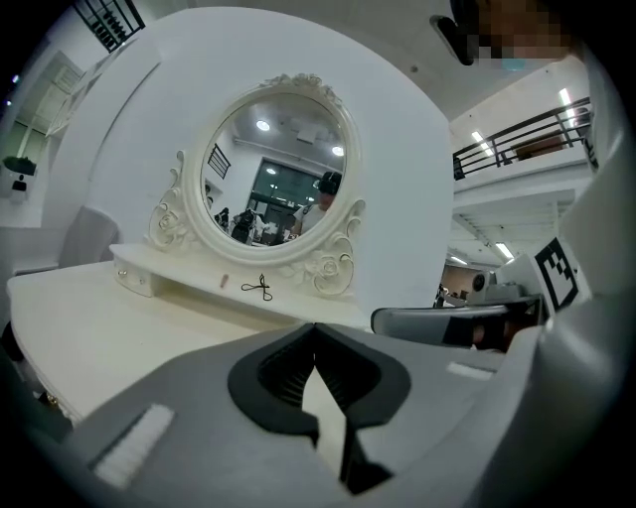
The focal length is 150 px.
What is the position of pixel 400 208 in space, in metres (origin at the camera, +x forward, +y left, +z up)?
(0.516, -0.331, 0.162)

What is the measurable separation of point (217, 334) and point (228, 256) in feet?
0.654

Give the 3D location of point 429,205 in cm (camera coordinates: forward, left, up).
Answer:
(54.7, -50.5, 19.8)

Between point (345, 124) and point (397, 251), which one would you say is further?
point (397, 251)

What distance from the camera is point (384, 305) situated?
52.3 cm

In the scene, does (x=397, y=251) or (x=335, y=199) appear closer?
(x=335, y=199)

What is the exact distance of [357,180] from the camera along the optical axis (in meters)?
0.424

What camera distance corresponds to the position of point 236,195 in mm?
436

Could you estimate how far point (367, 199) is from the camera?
19.18 inches

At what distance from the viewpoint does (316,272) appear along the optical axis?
425 millimetres

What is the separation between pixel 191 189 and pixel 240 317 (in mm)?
391

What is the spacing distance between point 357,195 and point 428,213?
0.387 meters

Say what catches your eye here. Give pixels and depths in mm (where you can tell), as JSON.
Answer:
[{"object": "oval mirror", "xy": [276, 175]}, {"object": "curler", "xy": [259, 289], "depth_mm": 358}]

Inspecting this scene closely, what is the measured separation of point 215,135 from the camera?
0.365 meters

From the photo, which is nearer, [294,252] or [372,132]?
[294,252]

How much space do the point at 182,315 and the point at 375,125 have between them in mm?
873

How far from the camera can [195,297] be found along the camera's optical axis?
1.148 feet

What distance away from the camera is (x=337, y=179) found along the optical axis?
444 mm
